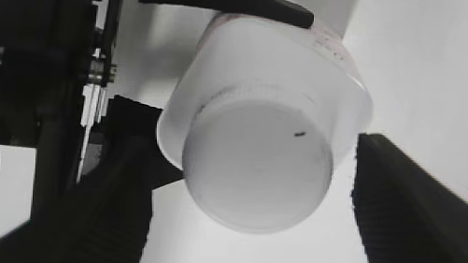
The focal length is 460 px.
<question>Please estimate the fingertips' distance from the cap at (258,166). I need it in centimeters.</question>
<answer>about 1 cm</answer>
